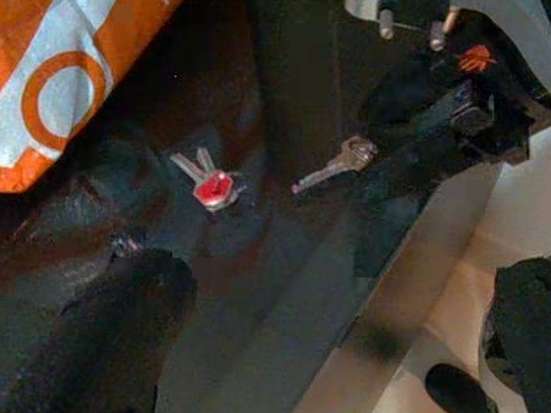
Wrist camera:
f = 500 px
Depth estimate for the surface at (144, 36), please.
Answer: 35.1 cm
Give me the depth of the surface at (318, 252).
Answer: 23.8 cm
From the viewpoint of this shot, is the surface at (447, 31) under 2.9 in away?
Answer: No
